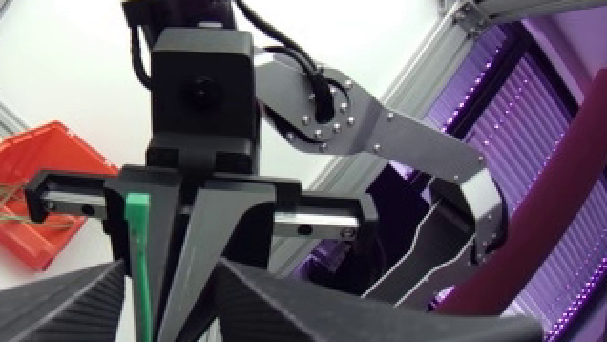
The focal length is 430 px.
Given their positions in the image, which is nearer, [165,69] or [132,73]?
[165,69]

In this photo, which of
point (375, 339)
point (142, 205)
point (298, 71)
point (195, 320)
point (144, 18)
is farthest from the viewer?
point (298, 71)

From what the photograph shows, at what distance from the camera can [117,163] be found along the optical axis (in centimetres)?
75.0

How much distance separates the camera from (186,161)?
18.1 cm

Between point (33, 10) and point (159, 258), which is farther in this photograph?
point (33, 10)

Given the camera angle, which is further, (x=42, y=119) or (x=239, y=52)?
(x=42, y=119)

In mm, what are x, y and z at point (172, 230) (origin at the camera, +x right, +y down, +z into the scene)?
(-47, 22, 152)

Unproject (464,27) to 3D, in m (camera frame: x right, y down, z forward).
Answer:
(0.322, -0.257, 0.758)

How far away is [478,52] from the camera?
271.0 centimetres

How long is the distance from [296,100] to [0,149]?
367 millimetres

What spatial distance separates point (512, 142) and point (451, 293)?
108.8cm

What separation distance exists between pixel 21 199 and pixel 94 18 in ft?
1.195

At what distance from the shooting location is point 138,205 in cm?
10.1

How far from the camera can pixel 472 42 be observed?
76.8cm

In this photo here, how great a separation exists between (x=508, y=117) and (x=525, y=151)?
0.942ft

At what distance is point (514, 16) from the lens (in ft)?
2.179

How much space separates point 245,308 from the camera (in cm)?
8.4

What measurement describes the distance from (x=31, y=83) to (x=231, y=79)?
716mm

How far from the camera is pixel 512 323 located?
5.0cm

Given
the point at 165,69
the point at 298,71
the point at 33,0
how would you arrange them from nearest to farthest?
the point at 165,69, the point at 298,71, the point at 33,0

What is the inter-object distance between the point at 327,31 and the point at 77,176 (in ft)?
2.140

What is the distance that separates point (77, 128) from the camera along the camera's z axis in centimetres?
72.5

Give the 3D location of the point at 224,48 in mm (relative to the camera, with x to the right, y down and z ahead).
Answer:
(-31, -50, 172)
